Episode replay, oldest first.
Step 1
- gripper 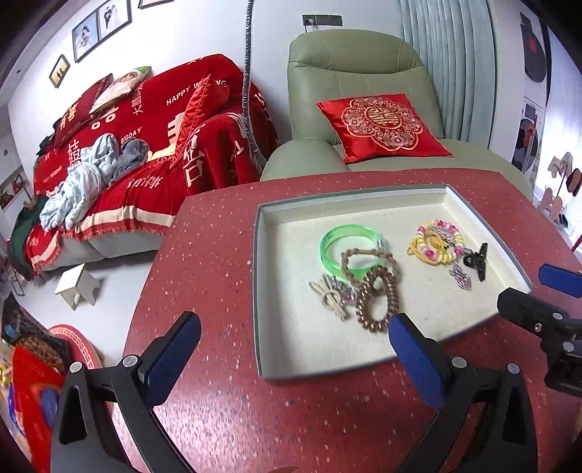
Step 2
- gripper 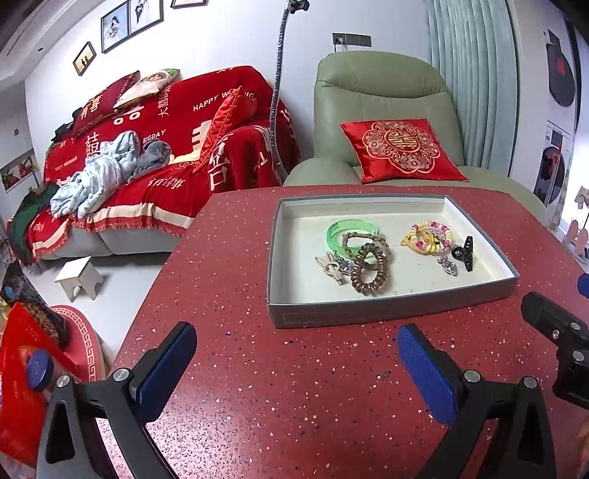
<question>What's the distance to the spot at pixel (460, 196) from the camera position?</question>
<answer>42.9 centimeters</answer>
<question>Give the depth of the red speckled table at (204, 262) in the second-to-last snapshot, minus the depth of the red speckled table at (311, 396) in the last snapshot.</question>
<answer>11.4 centimeters</answer>
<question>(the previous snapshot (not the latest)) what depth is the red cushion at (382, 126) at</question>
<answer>65.5 centimeters</answer>
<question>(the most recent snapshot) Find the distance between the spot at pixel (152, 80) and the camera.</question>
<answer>113.3 centimeters</answer>
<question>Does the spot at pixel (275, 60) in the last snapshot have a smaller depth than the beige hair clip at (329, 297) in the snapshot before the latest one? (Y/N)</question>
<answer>N</answer>
